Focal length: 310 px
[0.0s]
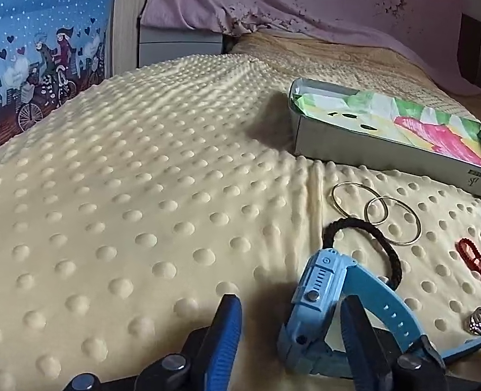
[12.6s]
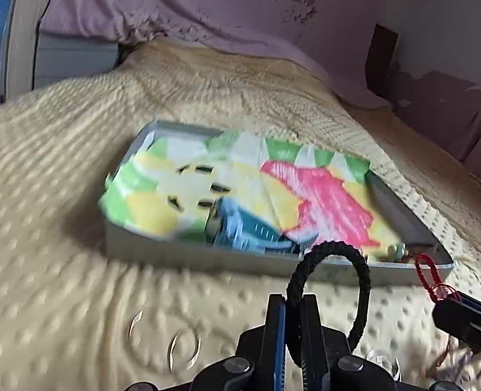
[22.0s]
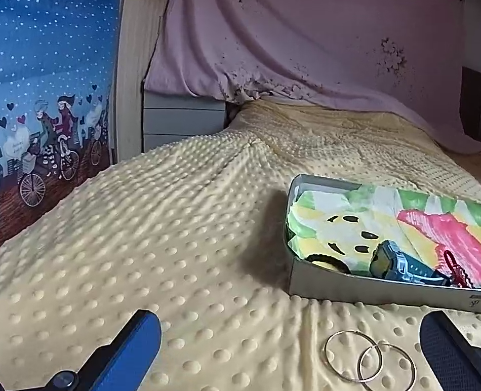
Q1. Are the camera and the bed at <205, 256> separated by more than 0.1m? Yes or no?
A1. Yes

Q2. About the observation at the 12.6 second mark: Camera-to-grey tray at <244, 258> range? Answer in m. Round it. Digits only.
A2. 0.22

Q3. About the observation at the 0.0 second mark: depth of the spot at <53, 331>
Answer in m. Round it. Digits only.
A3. 0.10

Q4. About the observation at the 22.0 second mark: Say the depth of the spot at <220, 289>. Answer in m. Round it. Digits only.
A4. 0.25

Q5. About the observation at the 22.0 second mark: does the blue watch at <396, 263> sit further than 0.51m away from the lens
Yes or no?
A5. No

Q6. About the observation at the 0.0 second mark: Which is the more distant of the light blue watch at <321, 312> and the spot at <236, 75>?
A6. spot at <236, 75>

